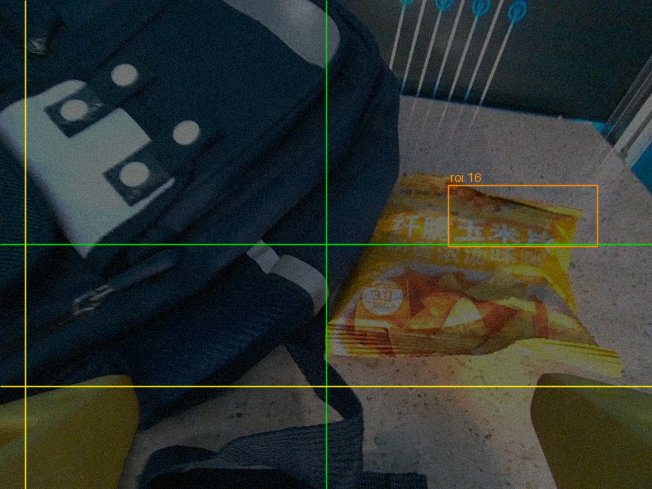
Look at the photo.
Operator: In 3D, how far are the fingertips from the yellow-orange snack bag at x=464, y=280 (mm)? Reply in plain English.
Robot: The fingertips are 136 millimetres from the yellow-orange snack bag at x=464, y=280.
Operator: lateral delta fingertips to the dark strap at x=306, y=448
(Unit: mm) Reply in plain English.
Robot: Maybe 8 millimetres to the left.
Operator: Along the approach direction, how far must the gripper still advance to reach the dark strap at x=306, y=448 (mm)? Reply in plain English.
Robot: 17 millimetres forward.
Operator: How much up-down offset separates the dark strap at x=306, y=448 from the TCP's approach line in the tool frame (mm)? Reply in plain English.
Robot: 41 millimetres down relative to the gripper axis.
